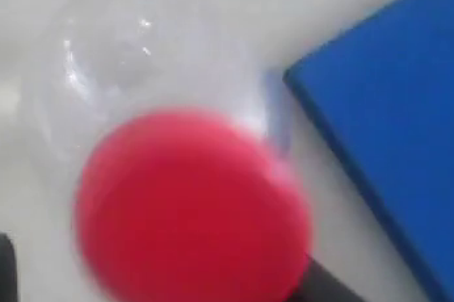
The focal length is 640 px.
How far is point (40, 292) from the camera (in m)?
0.31
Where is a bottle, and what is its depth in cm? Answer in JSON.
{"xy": [185, 101], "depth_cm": 33.1}
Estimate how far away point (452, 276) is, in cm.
29.5
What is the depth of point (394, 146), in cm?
30.9
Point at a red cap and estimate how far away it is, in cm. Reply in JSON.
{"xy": [192, 213], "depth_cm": 9.3}
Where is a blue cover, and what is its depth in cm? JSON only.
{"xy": [431, 99], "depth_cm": 31.5}
